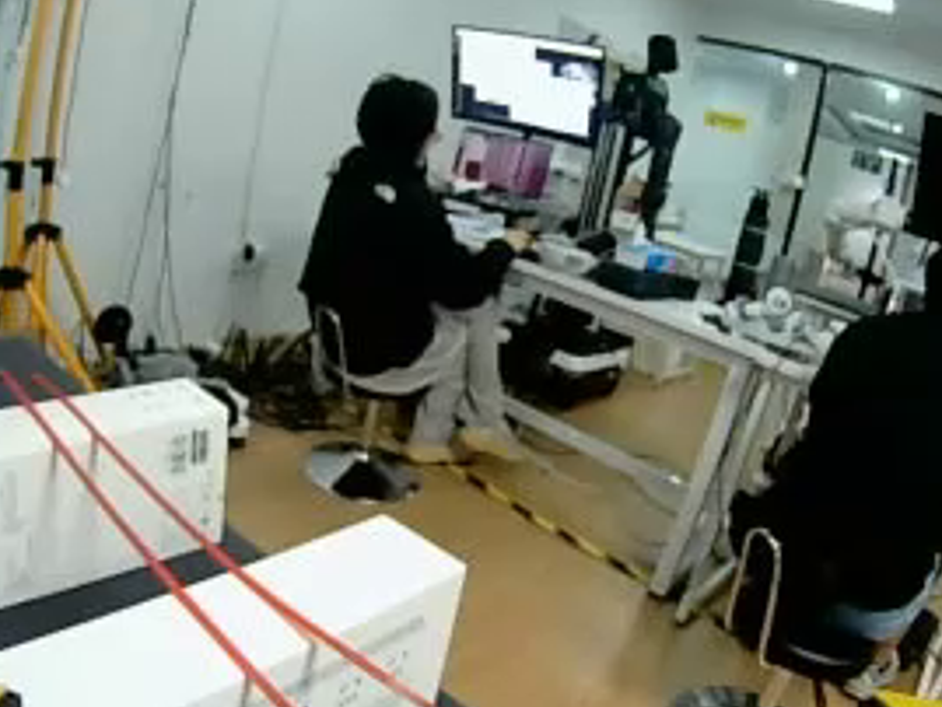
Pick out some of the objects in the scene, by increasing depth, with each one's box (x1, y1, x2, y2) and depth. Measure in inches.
1. white desk: [504, 259, 812, 598]; 68.3 in
2. computer monitor: [452, 28, 606, 144]; 93.0 in

